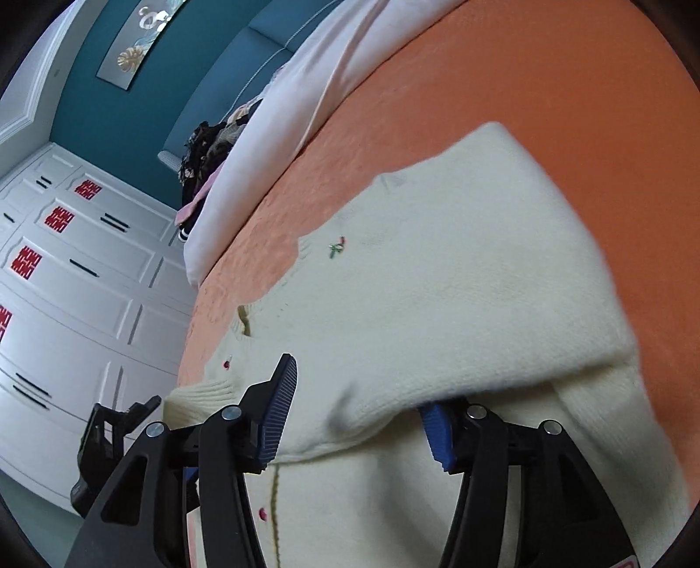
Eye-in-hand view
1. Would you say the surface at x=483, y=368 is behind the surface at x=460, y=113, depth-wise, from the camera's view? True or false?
False
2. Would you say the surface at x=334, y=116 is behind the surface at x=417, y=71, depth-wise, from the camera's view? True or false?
True
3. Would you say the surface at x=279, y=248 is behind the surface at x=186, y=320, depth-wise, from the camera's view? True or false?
False
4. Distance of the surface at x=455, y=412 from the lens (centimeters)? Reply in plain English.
The surface at x=455, y=412 sits about 8.1 cm away.
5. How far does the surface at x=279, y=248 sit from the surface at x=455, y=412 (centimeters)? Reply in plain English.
approx 35.0 cm
